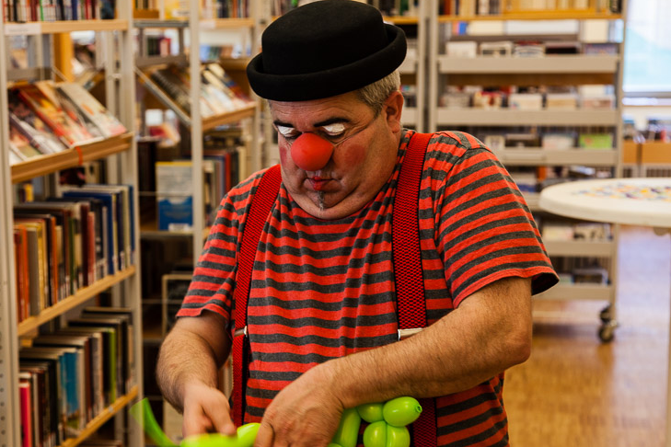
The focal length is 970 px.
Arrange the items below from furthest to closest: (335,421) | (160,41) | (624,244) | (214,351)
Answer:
(624,244) → (160,41) → (214,351) → (335,421)

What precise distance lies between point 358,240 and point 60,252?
143cm

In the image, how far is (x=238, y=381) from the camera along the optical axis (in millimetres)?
1419

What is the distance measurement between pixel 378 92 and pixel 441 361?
371 millimetres

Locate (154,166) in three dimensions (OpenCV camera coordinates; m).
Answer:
(-0.66, -0.21, 3.52)

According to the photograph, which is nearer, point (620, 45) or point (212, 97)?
point (212, 97)

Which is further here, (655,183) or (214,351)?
(655,183)

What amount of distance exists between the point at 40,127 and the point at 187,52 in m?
2.13

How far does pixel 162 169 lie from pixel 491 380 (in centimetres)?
222

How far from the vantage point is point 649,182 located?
9.53 feet

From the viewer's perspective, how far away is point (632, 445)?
3859 millimetres

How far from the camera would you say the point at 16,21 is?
7.58 feet

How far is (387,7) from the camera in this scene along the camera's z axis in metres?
5.51

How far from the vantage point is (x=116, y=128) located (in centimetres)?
284

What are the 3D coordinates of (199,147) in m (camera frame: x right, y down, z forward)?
(-0.47, -0.26, 3.32)

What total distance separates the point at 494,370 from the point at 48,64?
240 cm

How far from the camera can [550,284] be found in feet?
4.30

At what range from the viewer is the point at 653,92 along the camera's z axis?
33.5 ft

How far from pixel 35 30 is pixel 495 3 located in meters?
3.57

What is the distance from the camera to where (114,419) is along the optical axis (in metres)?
3.28

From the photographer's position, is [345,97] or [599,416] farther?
[599,416]

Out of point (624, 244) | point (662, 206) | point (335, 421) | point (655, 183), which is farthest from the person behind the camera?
point (624, 244)

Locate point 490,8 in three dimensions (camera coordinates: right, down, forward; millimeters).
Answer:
(852, -1185, 5409)
